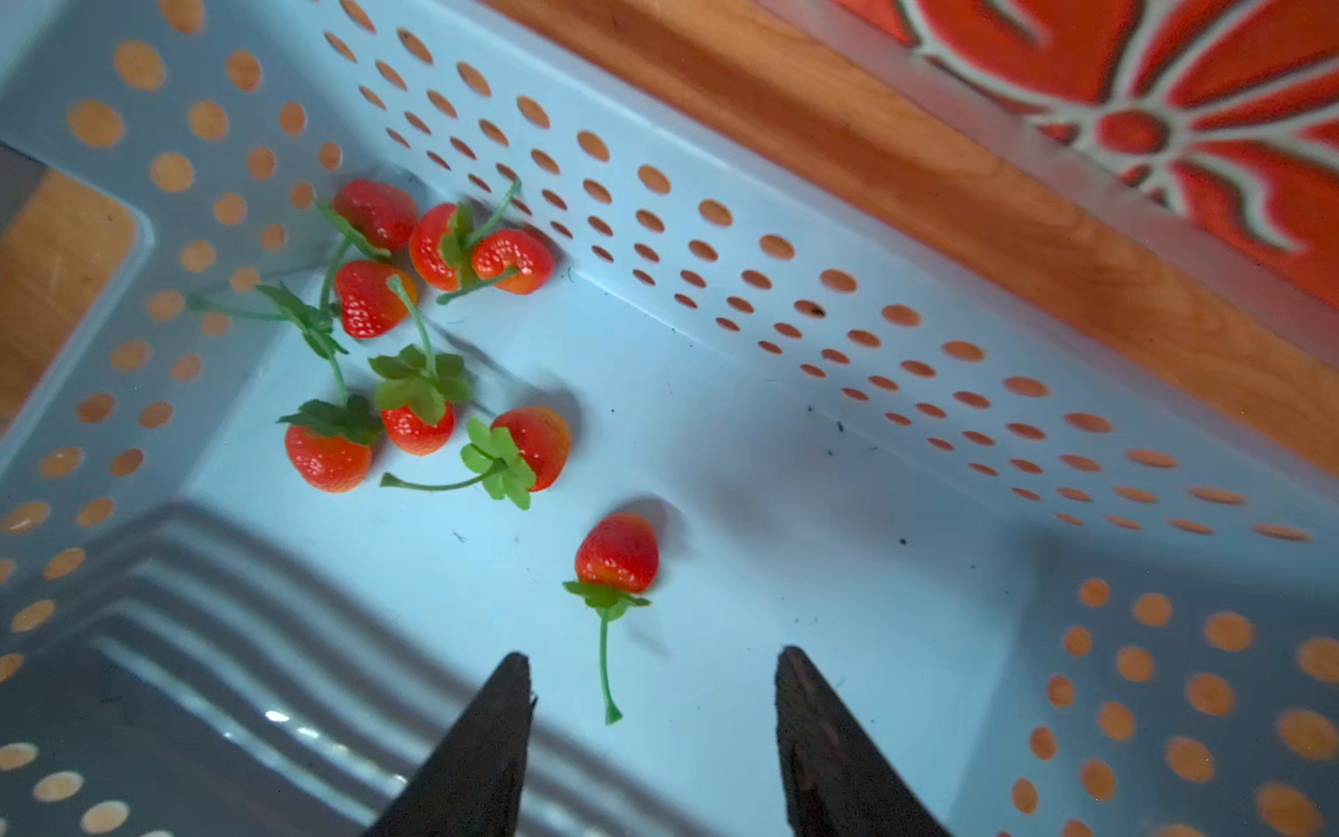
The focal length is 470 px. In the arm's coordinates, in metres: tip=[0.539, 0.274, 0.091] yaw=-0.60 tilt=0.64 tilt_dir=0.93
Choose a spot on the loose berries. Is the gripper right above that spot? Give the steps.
Loose berries: at (369, 303)
Where the gripper would land: (652, 606)
Offset right in the image ≈ -0.091 m
Offset up in the image ≈ 0.090 m
Image right, in the arm's axes = (cos(yaw), sin(yaw)) = (cos(-0.60), sin(-0.60)) = (0.825, -0.565)
Image up, in the arm's axes = (-sin(yaw), cos(yaw)) = (0.565, 0.825)
Move = offset right × image right + offset up × image up = -0.091 × (0.825, -0.565) + 0.090 × (0.565, 0.825) = (-0.024, 0.126) m
Goal = tip + move = (0.539, 0.274) + (-0.024, 0.126) = (0.515, 0.400) m
Distance to move = √((-0.024)² + 0.126²) = 0.128 m
Lined up (within 0.02 m)? 0.128 ≥ 0.02, so no
